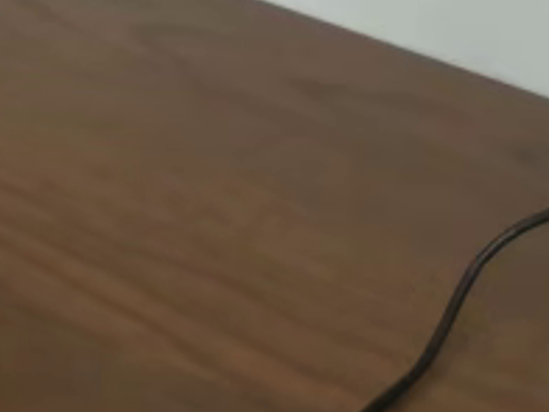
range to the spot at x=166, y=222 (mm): 405
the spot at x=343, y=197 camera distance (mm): 451
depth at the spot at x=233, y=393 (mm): 333
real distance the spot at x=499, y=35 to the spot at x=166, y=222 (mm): 286
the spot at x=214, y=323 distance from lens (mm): 360
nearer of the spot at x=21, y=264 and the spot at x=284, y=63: spot at x=21, y=264
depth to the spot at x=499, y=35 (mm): 579
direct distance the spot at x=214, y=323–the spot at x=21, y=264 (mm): 80
